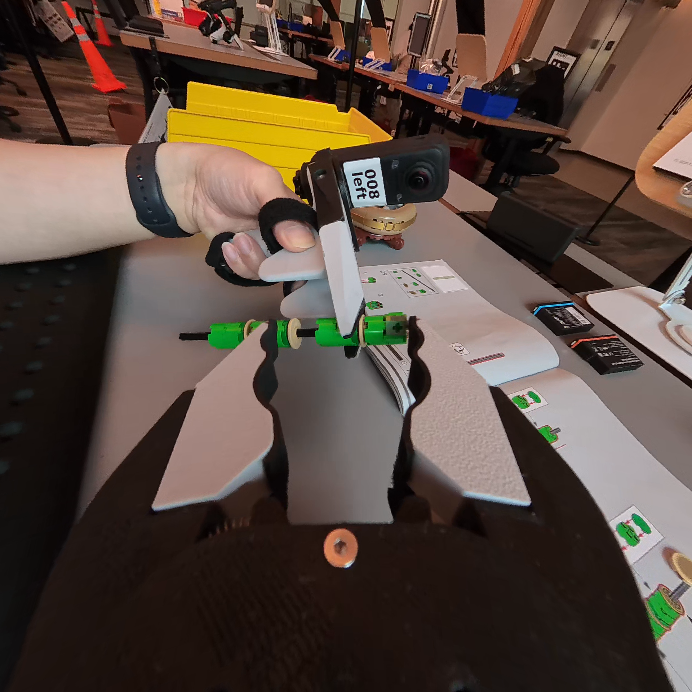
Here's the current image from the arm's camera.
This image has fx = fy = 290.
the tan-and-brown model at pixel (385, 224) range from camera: 0.35 m.
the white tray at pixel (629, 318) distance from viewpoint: 0.36 m.
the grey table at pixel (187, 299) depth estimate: 0.27 m.
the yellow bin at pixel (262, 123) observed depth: 0.36 m.
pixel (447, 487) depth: 0.06 m.
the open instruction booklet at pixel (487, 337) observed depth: 0.28 m.
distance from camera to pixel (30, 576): 0.12 m.
